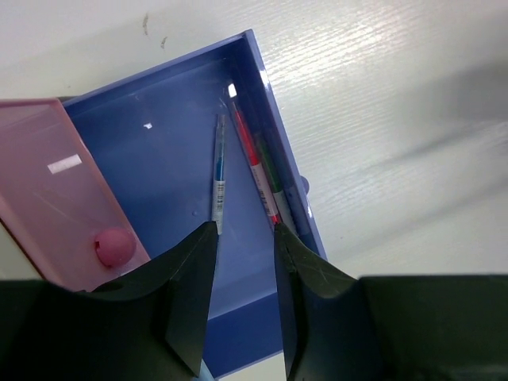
The estimated depth of the red pen at <256, 167> from the camera is 259 millimetres.
The side-to-side move that centers the gripper on the blue pen at <219, 180> is 24 millimetres left.
To line up with the blue container at <145, 126>, the gripper must shift left.
The depth of the blue pen at <219, 180> is 262 millimetres.
Ignoring sideways offset, the blue container at <145, 126> is ahead of the fingertips along the approach axis by 114 millimetres.
Compared with the jaws, the green pen at <275, 186> is off to the right.
